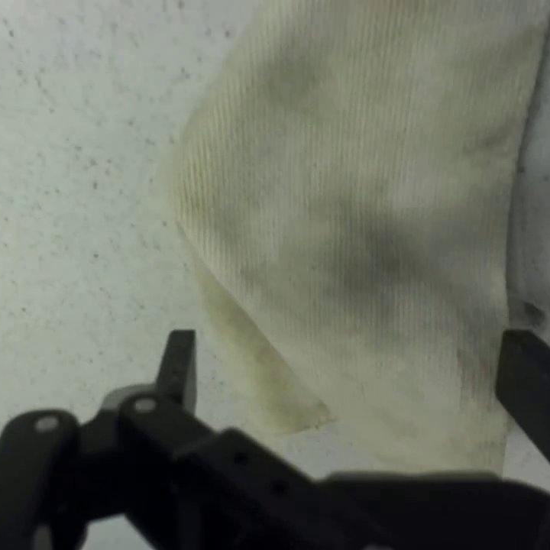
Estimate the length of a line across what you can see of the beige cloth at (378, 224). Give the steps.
Actual span ≈ 13.6 cm
Endpoints: (170, 201), (507, 239)
Apparent span = √((507 − 170)² + (239 − 201)²) = 339 px
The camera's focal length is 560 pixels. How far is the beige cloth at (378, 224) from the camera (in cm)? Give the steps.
Distance = focal length × actual span ÷ apparent span = 560 × 13.6 ÷ 339 = 22.5 cm
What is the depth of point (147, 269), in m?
0.261
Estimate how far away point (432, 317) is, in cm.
23.4
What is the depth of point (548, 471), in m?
0.319
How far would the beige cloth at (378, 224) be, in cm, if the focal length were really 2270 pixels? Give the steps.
Distance = focal length × actual span ÷ apparent span = 2270 × 13.6 ÷ 339 = 91.1 cm
